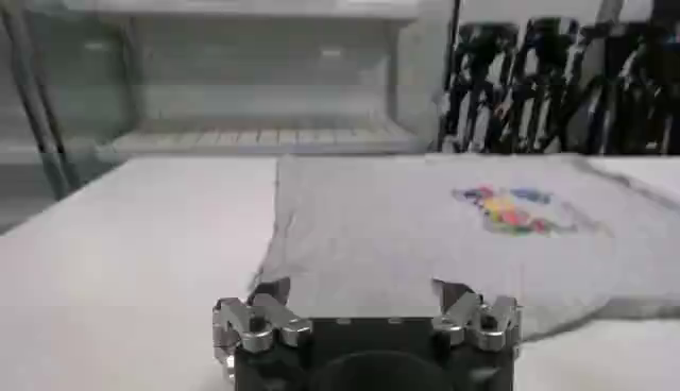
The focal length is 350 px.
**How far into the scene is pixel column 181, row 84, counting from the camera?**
About 1233 mm

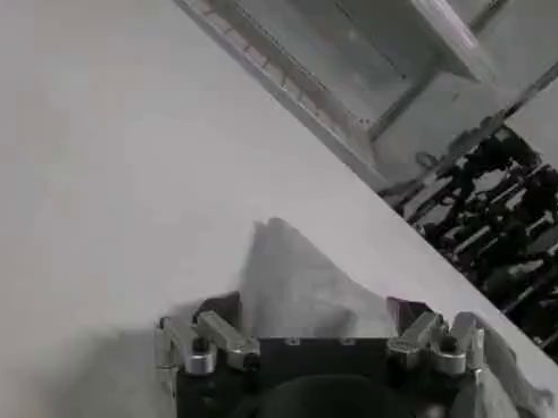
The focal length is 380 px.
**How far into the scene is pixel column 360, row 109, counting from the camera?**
About 1174 mm

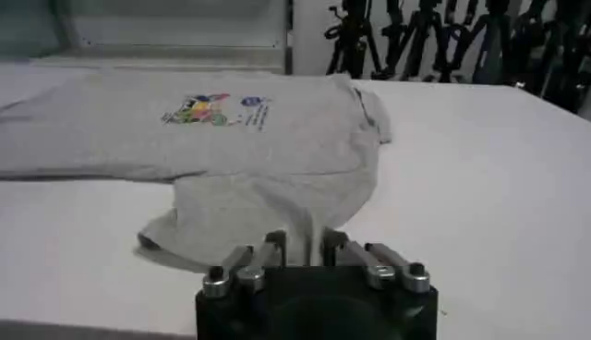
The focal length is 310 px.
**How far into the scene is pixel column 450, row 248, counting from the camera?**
About 273 mm

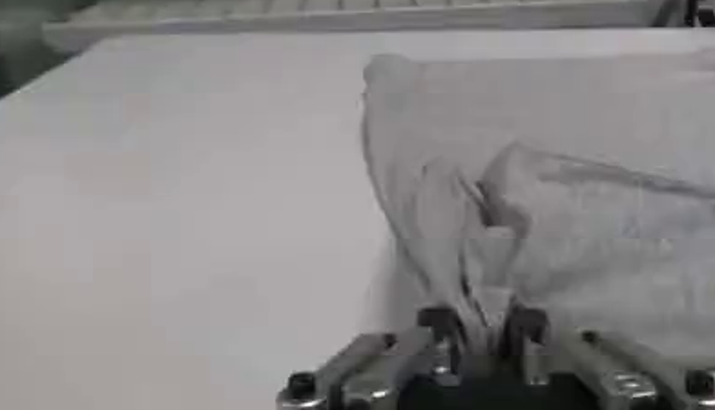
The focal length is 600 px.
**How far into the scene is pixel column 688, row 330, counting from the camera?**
About 208 mm

